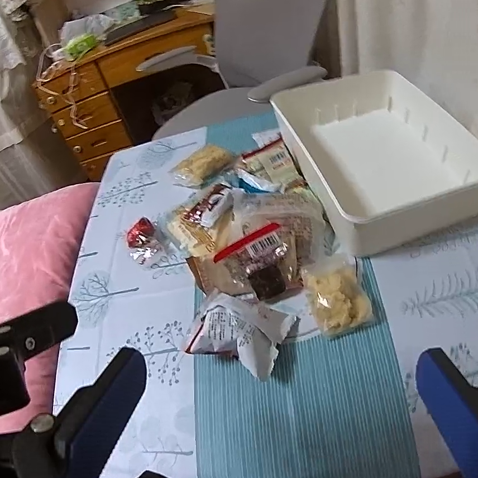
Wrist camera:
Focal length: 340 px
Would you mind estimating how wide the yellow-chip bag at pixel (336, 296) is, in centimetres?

6.6 centimetres

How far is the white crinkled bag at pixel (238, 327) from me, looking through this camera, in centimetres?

34.5 centimetres

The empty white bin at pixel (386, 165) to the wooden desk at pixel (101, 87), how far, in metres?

1.230 metres

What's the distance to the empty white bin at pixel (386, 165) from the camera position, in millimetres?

528 millimetres

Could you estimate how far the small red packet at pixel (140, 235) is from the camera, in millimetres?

479 millimetres

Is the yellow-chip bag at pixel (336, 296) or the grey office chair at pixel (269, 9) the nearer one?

the yellow-chip bag

